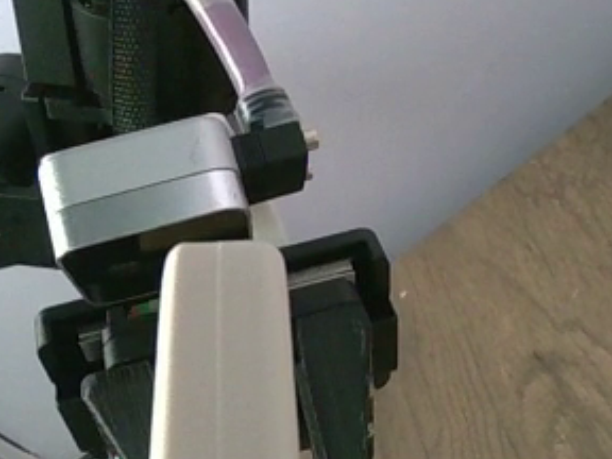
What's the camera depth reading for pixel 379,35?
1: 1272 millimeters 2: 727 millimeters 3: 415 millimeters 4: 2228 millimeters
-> 2
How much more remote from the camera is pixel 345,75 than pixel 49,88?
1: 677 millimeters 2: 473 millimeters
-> 2
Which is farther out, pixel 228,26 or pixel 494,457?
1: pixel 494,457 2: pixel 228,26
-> 1
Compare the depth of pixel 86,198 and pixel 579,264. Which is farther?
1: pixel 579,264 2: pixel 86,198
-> 1
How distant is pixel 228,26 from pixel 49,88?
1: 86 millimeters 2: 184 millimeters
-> 1
